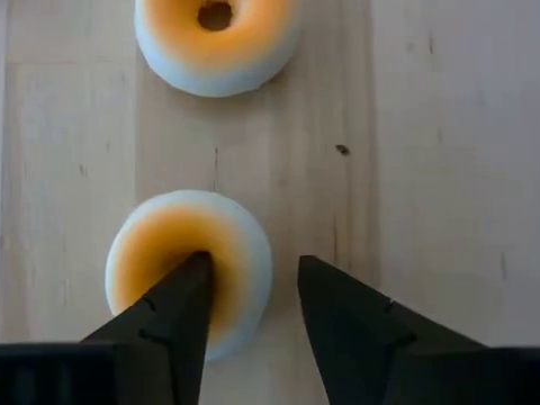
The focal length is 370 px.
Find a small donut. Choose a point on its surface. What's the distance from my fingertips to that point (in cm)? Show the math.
Where the fingertips would meet: pixel (257, 270), depth ≈ 11.0 cm
Small donut: pixel (216, 63), depth ≈ 10.5 cm
Ahead = object depth - fingertip depth = 10.5 - 11.0 = -0.5 cm
Right of the fingertips ≈ -1.2 cm
Down from the fingertips ≈ -6.0 cm
Straight-line distance = √(ahead² + right² + down²) = √((-0.5)² + (-1.2)² + (-6.0)²) = 6.1 cm
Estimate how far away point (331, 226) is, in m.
0.119
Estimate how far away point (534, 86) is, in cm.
11.9
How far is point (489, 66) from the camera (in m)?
0.120
